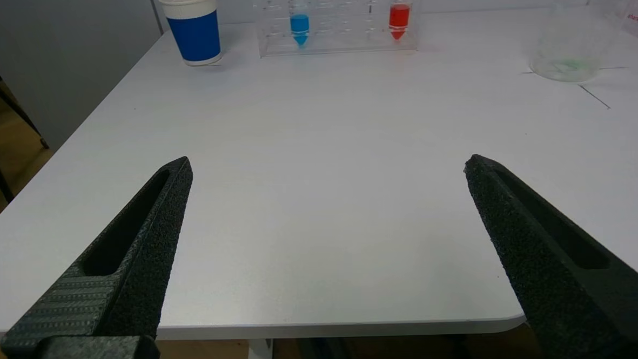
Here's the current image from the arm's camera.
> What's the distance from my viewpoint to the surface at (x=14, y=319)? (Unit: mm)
230
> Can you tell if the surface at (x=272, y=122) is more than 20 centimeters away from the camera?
Yes
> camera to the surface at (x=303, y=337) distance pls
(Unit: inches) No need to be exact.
9
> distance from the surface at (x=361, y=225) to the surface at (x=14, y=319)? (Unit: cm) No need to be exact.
26
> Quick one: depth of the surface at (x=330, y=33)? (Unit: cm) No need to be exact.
55
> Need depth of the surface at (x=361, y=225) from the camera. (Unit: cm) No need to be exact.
28
